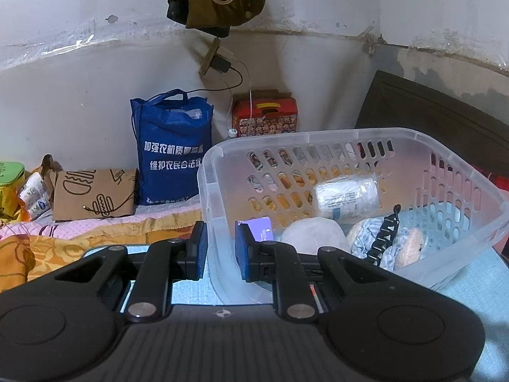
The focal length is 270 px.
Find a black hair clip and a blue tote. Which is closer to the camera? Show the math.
Black hair clip: at (384, 234), depth ≈ 20.8 cm
Blue tote: at (172, 151), depth ≈ 80.8 cm
Comparison: 20.8 < 80.8
Answer: black hair clip
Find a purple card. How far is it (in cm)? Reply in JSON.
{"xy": [260, 227], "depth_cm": 25.2}
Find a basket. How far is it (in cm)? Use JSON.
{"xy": [437, 165], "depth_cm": 23.7}
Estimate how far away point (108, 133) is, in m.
0.86
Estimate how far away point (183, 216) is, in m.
0.74
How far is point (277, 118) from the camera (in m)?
1.00
